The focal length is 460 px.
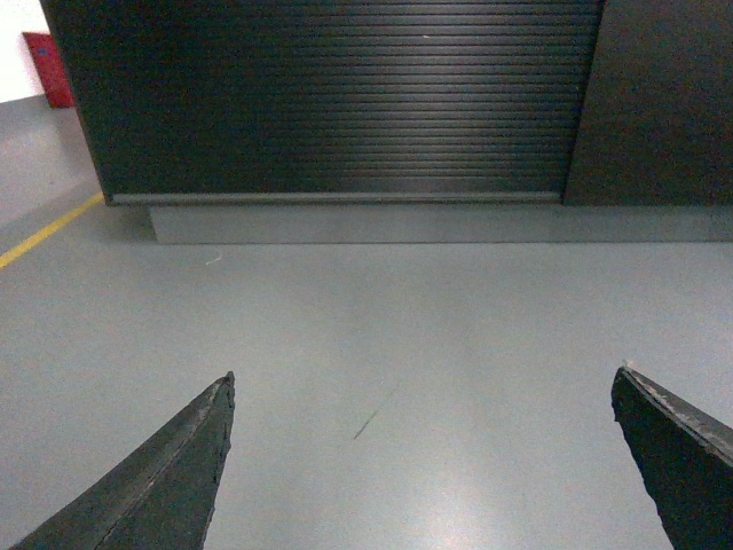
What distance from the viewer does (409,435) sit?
813 mm

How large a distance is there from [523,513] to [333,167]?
39.78 inches

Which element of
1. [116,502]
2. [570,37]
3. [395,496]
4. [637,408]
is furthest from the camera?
[570,37]

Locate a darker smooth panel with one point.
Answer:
(664,104)

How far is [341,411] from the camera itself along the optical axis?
2.811 feet

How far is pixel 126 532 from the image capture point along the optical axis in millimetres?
64

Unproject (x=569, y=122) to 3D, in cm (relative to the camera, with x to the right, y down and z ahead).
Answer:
(53.0, -44.4, 125.1)

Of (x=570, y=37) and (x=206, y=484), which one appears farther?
(x=570, y=37)

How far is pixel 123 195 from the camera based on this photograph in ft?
4.651

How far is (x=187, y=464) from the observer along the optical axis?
0.256ft

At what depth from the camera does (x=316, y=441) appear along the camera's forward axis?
802 mm

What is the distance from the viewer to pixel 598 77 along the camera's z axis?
1.179 m

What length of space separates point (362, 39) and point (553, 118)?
0.554 metres

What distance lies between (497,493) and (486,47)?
3.411 feet

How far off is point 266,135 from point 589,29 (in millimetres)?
885

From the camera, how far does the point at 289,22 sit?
45.50 inches

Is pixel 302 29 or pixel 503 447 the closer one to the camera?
pixel 503 447

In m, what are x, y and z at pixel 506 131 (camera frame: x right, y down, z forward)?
(0.364, -0.426, 1.273)
